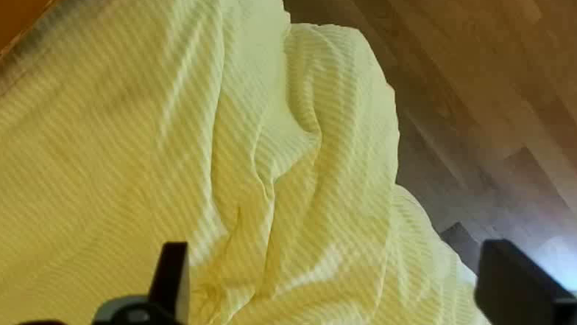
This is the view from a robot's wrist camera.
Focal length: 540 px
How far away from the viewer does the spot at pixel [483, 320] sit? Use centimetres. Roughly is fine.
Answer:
66 cm
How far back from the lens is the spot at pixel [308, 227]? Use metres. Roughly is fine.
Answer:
0.50 m
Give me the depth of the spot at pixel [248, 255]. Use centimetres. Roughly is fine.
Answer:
48 cm
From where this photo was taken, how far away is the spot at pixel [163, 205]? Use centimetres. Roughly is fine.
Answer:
45 cm
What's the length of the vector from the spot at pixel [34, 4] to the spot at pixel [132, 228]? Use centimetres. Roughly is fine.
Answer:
20 cm
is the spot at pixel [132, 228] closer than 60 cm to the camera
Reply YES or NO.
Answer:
YES
